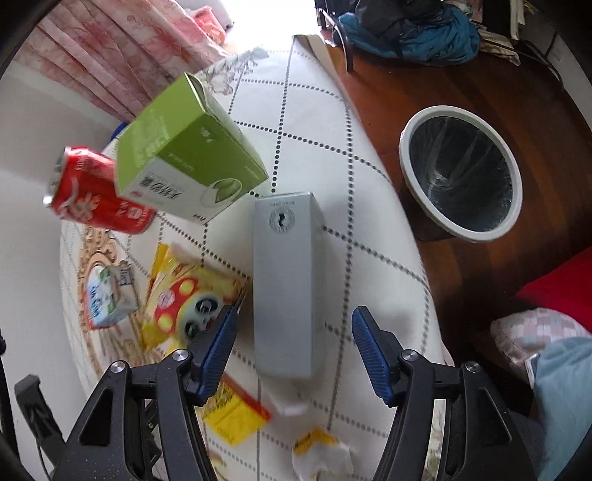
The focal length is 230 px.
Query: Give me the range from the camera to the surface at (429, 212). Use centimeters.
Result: 28.5
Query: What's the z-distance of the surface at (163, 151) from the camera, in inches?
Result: 3.6
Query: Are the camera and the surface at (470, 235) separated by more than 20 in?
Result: nope
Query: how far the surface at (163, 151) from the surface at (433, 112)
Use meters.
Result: 0.411
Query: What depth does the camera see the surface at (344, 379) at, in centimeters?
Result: 13.6
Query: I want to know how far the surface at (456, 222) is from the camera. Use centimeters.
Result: 43.5
